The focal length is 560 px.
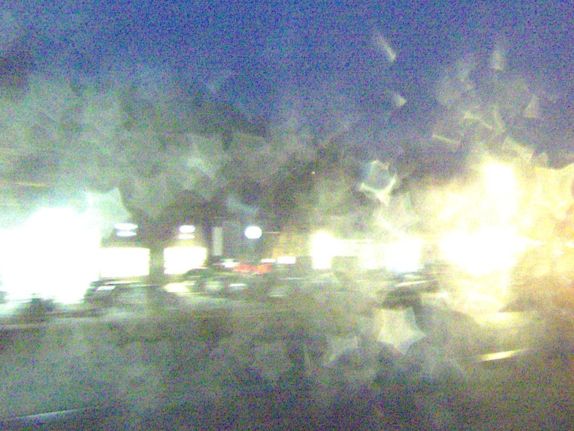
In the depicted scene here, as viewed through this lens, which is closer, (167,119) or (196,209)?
(167,119)

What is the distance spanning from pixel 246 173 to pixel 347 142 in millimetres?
6921

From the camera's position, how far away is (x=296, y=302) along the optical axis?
1029 centimetres

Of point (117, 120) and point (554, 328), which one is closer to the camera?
point (554, 328)

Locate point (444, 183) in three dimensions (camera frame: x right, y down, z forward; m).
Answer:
(11.62, -2.24, 40.81)

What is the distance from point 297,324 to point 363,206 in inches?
1091

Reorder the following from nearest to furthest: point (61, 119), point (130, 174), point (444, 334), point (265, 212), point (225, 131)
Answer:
point (444, 334) → point (61, 119) → point (130, 174) → point (225, 131) → point (265, 212)

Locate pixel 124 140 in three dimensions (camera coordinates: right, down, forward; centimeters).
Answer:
(-768, -342, 2769)

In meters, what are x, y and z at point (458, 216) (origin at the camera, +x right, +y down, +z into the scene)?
(12.53, 0.03, 40.32)

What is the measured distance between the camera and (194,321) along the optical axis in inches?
345

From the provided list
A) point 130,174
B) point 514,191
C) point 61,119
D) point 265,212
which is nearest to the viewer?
point 61,119

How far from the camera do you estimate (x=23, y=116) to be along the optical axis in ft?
83.6

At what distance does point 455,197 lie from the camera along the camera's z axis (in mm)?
41766

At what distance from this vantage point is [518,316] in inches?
354

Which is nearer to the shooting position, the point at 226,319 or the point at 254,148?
the point at 226,319

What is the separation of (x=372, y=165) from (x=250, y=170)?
32.3ft

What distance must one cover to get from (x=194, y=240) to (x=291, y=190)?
25.8 m

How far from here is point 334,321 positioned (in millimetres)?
9418

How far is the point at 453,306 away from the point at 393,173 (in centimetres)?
3081

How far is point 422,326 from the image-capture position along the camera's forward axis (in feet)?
26.4

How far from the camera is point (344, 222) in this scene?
36.4m

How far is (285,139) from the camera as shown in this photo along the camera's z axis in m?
36.7

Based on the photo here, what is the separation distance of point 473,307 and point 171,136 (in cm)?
2002
